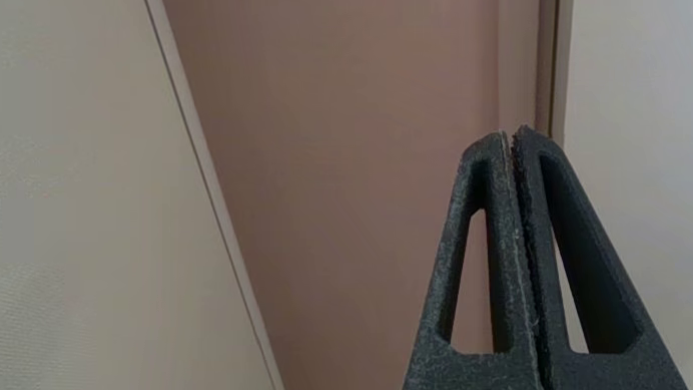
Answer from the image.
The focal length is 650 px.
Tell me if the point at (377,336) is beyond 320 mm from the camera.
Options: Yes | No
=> Yes
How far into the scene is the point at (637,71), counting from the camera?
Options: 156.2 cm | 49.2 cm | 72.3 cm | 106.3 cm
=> 49.2 cm
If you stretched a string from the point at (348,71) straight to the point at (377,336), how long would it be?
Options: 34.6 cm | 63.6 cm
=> 34.6 cm
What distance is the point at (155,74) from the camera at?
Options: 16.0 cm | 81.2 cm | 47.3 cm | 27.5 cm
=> 47.3 cm
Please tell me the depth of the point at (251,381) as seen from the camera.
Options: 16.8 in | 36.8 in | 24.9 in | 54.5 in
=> 24.9 in
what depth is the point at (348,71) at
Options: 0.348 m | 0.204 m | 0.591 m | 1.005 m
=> 0.591 m
